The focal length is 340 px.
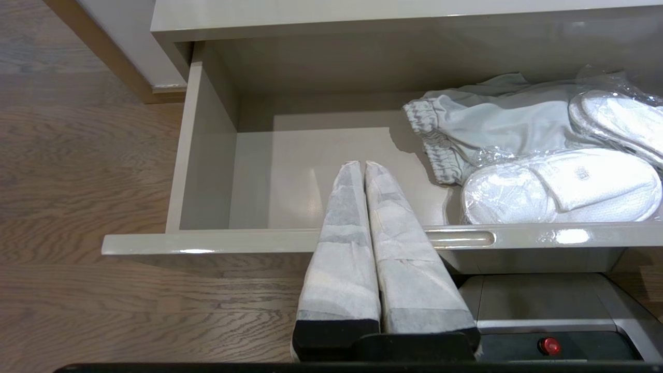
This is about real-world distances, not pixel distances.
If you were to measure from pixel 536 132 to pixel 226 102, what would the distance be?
473 millimetres

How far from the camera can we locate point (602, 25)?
1.376ft

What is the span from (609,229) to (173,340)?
3.023ft

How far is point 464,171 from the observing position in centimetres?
50.8

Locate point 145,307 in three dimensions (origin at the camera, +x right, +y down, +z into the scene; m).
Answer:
(-0.490, 0.307, 0.880)

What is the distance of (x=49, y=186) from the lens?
1.02 m

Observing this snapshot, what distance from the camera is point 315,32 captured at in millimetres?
389

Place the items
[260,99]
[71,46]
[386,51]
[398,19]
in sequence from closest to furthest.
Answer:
[398,19], [386,51], [260,99], [71,46]

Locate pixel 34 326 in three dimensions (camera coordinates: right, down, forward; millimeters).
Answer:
(-811, 369, 911)

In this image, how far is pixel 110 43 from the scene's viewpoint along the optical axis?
86.8 centimetres

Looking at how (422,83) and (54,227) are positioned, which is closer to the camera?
(422,83)

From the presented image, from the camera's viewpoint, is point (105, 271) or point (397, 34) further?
point (105, 271)

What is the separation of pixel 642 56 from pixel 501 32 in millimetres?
241

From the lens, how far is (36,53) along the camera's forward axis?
1.21 metres

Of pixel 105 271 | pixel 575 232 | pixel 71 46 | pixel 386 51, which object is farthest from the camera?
pixel 71 46

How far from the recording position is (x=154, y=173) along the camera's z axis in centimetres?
100.8

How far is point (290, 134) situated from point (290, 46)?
151mm

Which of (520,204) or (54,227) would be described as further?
(54,227)

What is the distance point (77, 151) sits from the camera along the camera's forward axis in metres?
1.05

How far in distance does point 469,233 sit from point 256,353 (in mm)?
710

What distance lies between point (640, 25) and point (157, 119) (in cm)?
114.7

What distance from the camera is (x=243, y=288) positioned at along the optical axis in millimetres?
876

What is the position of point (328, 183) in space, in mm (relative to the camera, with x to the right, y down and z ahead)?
(-6, -12, 536)
